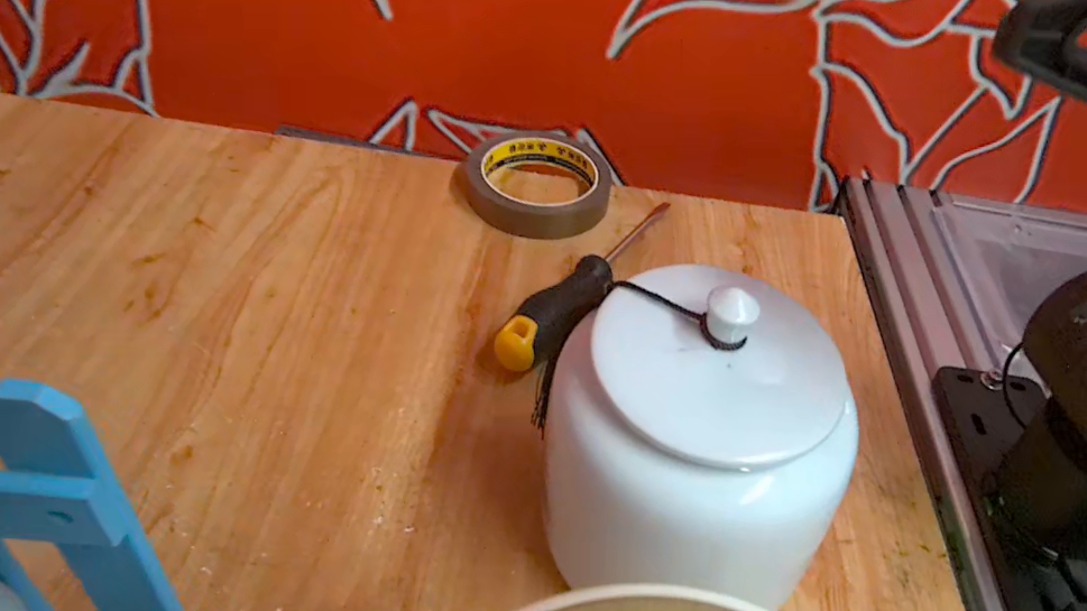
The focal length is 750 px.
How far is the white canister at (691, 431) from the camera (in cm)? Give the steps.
True size ~ 11.6 cm
Edges: (548, 416), (856, 449)
Size in the image = sqrt((856 - 548)**2 + (449 - 416)**2) = 310 px
Depth = focal length * true size / size in the image = 750 * 11.6 / 310 = 28.1 cm
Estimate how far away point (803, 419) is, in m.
0.270
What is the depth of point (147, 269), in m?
0.421
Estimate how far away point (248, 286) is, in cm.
42.6
